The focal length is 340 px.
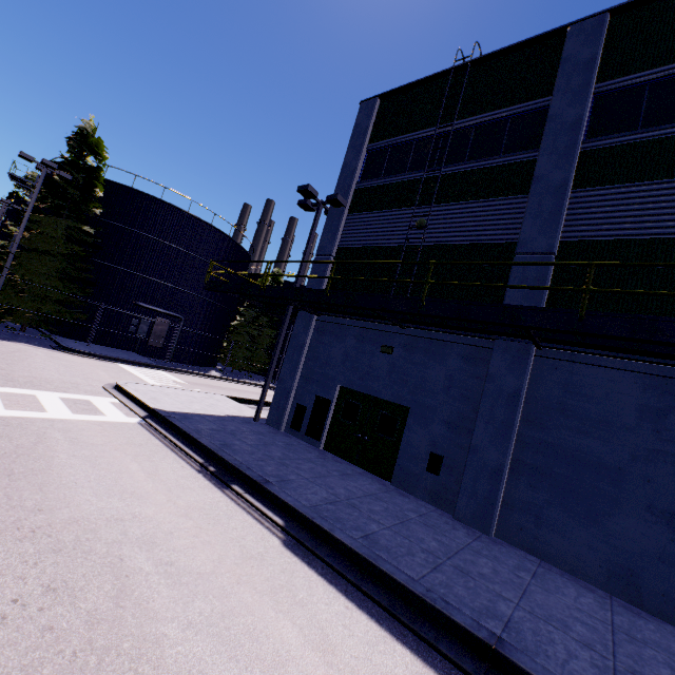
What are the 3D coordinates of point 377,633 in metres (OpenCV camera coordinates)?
(0.52, 3.86, 4.40)

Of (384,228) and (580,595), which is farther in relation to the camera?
(384,228)

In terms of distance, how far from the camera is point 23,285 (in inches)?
827

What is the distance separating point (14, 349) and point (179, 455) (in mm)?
13494

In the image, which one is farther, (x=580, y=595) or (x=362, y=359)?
(x=362, y=359)

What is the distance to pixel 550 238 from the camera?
9.13 meters

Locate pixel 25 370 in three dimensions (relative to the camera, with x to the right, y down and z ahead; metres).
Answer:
(-11.64, 1.24, 12.61)

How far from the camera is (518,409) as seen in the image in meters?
8.59

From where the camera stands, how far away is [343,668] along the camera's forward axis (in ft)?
12.3

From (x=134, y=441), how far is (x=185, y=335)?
22075 millimetres

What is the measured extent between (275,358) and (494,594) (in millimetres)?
10490

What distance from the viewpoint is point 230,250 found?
3159 centimetres

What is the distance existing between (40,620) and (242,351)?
1271 inches

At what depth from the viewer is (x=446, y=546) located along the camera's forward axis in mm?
7004

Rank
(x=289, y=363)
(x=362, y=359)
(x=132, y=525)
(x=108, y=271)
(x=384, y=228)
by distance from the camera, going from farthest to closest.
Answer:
(x=108, y=271) > (x=289, y=363) > (x=384, y=228) > (x=362, y=359) > (x=132, y=525)

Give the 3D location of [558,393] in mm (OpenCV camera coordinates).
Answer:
(5452, 1392, 8328)

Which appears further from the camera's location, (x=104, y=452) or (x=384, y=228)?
(x=384, y=228)

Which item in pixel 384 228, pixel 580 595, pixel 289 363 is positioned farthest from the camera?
pixel 289 363

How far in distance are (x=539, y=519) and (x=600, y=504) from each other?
131 cm

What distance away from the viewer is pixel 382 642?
168 inches

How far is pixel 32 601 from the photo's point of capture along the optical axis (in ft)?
11.4

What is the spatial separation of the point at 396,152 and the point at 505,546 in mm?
13883

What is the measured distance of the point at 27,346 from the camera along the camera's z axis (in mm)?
17609
